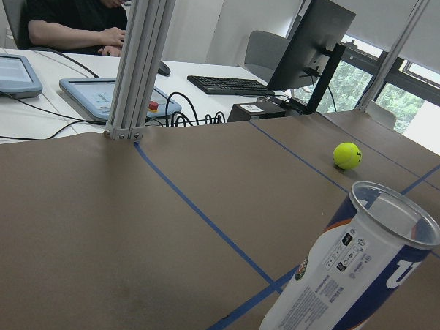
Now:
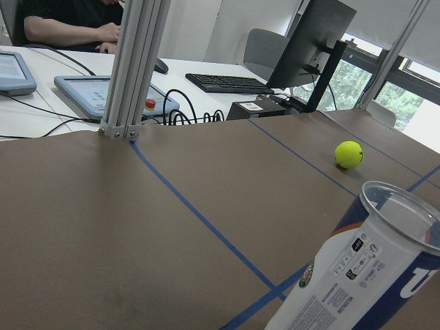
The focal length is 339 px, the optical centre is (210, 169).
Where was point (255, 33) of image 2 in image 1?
[256, 34]
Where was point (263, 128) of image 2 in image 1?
[263, 129]
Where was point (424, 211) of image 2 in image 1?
[410, 209]
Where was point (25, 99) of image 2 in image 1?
[31, 102]
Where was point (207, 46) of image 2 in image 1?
[209, 48]
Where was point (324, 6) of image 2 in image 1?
[323, 10]
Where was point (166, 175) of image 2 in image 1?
[169, 176]
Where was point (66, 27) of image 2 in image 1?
[70, 30]
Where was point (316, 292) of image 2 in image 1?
[310, 283]
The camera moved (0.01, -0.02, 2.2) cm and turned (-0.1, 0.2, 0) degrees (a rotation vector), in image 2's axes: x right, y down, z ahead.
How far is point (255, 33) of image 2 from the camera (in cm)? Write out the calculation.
In image 1: (256, 34)
Lens distortion: small
With the camera's turn undone = (256, 34) rotated by (0.1, -0.2, 0) degrees = (255, 33)
Shift in x = 255 − 255 = 0 px, too small to triangulate
Estimated depth ≈ 250.3 cm
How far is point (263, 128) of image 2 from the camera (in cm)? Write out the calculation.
In image 1: (263, 129)
Lens distortion: small
With the camera's turn undone = (263, 129) rotated by (0.1, -0.2, 0) degrees = (262, 128)
Shift in x = 262 − 263 = -1 px, too small to triangulate
Estimated depth ≈ 89.3 cm
